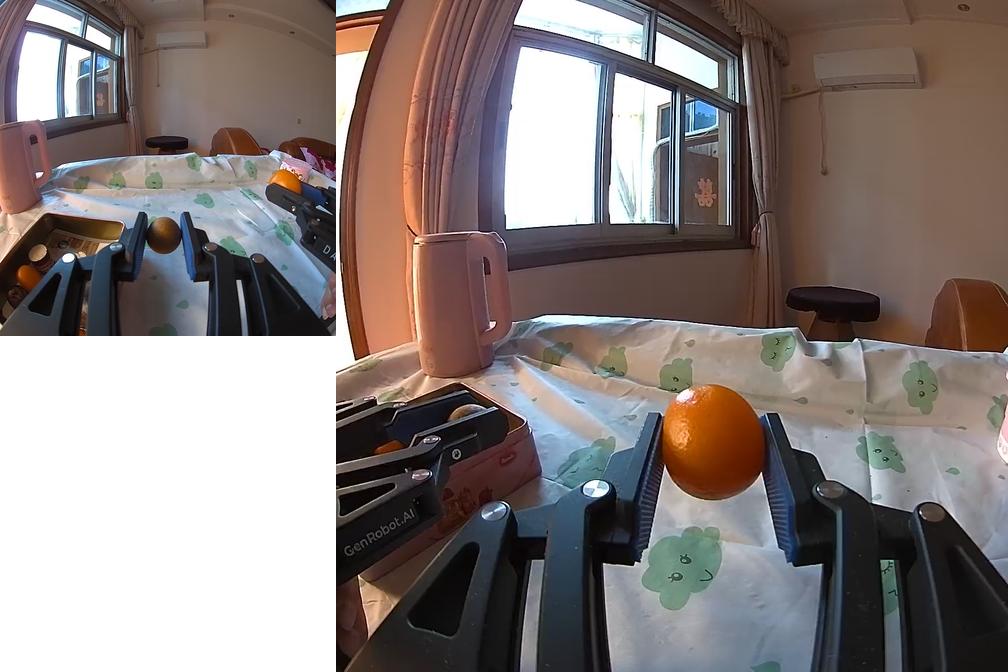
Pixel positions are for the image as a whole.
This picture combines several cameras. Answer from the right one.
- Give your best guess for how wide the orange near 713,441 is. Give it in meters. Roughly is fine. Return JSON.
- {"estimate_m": 0.03}
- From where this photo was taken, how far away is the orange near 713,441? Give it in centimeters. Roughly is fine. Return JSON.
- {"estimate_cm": 10}
